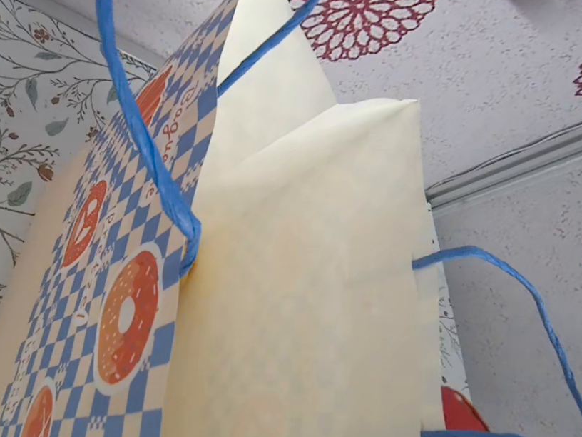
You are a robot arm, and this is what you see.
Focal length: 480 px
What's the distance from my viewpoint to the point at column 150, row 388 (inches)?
5.3 in

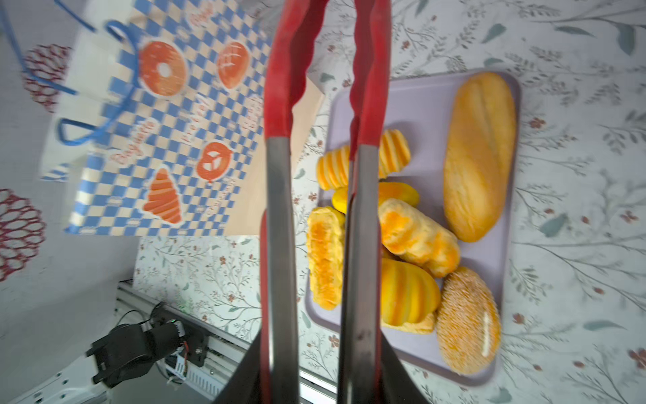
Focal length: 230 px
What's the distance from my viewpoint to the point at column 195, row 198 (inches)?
12.0 in

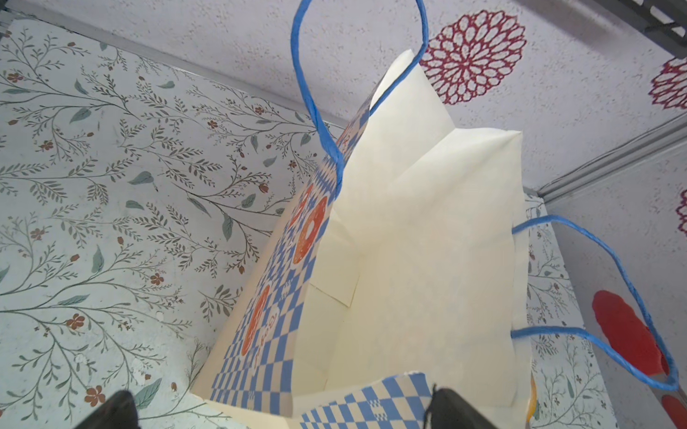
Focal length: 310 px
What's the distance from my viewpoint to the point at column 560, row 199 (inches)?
35.7 in

